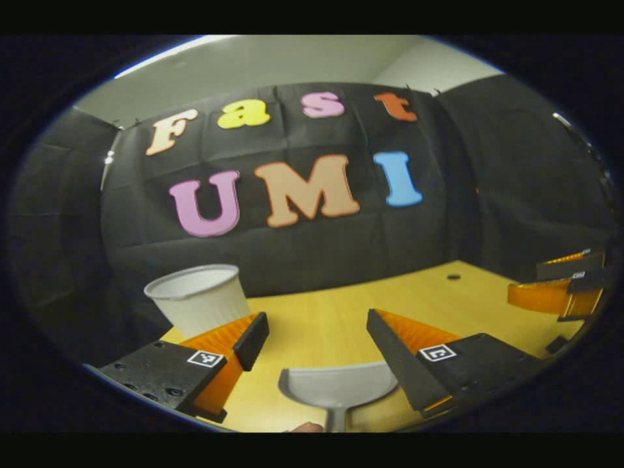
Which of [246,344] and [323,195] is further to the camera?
[323,195]

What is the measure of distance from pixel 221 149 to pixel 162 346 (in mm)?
748

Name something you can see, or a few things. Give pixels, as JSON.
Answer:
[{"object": "tabletop", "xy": [313, 325]}]

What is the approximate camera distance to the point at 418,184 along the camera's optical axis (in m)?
0.722

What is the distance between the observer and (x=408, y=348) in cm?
8.0

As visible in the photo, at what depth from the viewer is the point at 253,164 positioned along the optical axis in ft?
2.176

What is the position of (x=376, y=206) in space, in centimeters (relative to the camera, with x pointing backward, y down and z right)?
(-71.7, -11.4, 23.3)

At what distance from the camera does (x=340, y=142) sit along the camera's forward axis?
2.222ft

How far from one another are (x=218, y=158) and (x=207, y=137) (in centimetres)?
11.8

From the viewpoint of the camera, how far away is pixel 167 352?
0.067 m

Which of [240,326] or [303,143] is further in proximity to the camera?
[303,143]

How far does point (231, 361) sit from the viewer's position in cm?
8.4

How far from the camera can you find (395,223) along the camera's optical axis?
28.79 inches

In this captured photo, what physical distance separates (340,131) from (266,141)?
0.270m

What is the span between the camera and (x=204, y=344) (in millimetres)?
92

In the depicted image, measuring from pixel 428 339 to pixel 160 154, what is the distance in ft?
3.110

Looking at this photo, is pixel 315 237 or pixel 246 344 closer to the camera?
pixel 246 344

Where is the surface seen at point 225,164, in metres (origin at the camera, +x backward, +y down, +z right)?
(-0.654, -0.280, -0.306)
